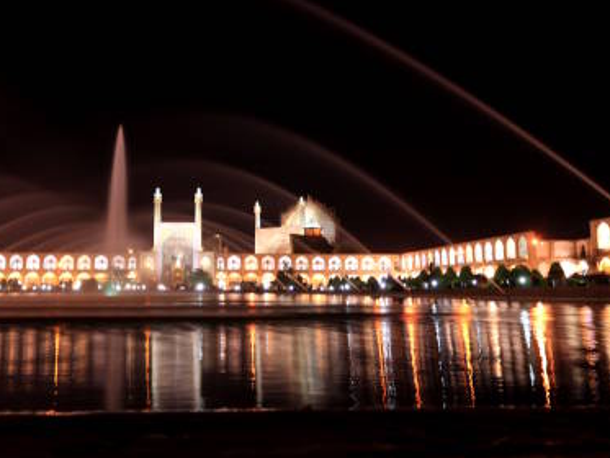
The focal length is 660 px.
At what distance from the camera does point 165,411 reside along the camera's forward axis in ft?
15.8

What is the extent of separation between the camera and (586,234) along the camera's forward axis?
76.1 m

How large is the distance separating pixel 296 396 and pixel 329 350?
3.77 metres

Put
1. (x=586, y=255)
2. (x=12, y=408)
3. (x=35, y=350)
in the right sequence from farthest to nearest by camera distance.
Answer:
(x=586, y=255) > (x=35, y=350) > (x=12, y=408)

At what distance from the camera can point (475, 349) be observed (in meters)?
10.1

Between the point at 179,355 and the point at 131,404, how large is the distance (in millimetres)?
3555

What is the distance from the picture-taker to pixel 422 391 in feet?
20.2

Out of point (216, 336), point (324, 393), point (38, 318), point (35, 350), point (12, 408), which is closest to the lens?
point (12, 408)

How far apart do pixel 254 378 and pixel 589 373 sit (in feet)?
11.8

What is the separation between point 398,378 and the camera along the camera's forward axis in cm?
698

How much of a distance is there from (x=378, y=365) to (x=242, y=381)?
2.02 m

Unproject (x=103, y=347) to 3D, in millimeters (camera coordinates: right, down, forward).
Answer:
(-2993, 1766, 9584)

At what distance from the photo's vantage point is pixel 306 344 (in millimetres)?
10482

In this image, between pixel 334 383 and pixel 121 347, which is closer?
pixel 334 383

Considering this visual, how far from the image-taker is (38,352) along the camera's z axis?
29.2 feet

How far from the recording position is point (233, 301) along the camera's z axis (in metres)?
32.5

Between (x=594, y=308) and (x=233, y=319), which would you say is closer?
(x=233, y=319)

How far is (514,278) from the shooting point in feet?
198

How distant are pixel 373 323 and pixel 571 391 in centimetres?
1005

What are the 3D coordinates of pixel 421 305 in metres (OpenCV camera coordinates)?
(5.14, 3.39, 30.50)

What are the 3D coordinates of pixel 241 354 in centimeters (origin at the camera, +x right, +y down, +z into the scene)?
(-89, 171, 903)

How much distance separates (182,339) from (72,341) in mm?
1838
